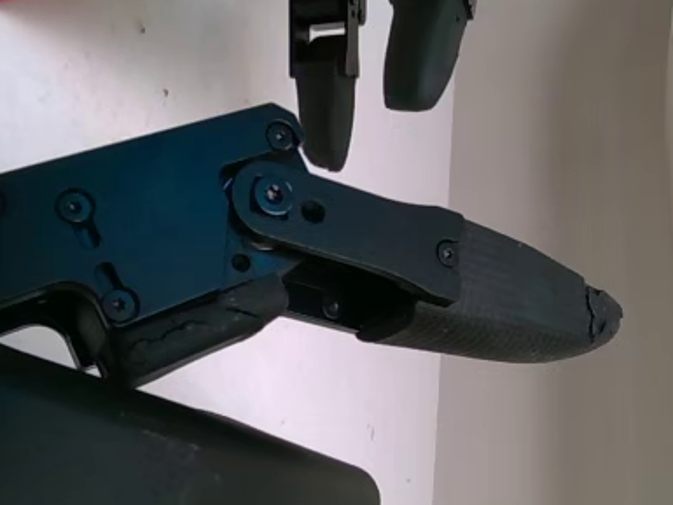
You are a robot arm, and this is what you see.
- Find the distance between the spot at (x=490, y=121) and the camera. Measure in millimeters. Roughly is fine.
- 999mm.
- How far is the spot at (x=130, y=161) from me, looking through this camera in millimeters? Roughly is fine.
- 84mm.
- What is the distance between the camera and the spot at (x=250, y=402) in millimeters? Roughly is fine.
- 338mm.
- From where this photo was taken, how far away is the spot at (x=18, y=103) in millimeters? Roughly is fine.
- 210mm.
